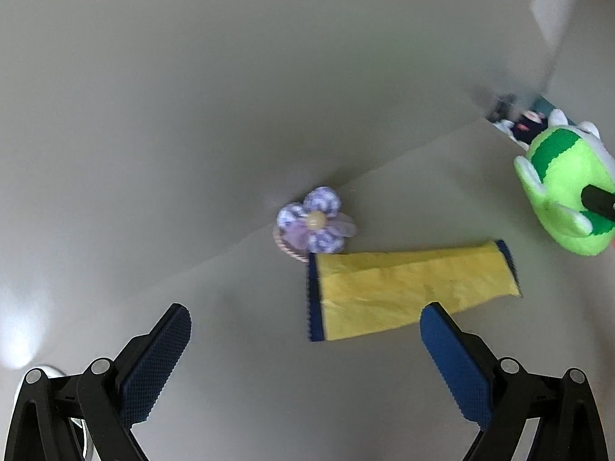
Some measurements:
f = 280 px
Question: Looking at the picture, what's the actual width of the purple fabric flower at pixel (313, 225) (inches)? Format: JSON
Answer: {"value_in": 1.5}

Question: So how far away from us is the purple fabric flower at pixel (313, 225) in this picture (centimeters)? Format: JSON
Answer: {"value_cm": 16.7}

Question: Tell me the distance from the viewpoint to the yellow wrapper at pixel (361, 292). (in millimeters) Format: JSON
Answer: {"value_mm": 150}

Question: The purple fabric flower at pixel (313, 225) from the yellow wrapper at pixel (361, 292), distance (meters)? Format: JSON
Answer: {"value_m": 0.049}

